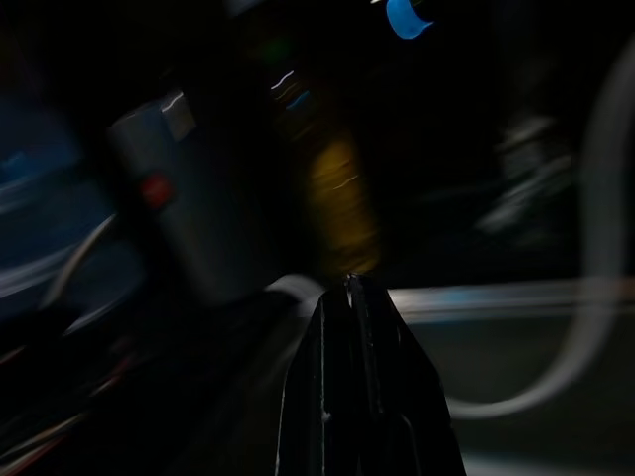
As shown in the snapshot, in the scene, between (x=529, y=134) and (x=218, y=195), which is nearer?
(x=529, y=134)

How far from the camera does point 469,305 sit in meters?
0.386

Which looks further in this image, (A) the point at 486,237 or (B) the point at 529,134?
(A) the point at 486,237

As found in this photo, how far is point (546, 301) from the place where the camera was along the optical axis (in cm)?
35.3

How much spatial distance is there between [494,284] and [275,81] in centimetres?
30.1

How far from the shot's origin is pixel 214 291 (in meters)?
0.480

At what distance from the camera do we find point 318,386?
0.069 meters

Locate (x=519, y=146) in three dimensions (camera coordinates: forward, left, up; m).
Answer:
(0.349, -0.175, 0.072)

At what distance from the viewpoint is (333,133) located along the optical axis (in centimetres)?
41.9

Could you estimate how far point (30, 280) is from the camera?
523 mm

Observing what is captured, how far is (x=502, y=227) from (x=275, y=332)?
0.821 feet

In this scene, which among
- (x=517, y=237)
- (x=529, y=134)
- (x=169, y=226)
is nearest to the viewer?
(x=529, y=134)

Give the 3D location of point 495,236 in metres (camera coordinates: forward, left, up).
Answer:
(0.425, -0.187, -0.008)

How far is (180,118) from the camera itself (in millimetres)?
420

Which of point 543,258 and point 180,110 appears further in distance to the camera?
point 180,110

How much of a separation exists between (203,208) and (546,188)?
337 millimetres

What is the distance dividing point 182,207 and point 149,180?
0.048 metres

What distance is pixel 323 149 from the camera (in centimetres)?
43.1

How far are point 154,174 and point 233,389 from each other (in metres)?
0.244

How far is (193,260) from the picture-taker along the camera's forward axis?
475 mm

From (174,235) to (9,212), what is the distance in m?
0.236

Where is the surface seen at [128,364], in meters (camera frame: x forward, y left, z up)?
(0.408, 0.196, -0.139)

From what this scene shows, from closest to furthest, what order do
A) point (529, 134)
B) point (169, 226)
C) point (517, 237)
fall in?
point (529, 134), point (517, 237), point (169, 226)
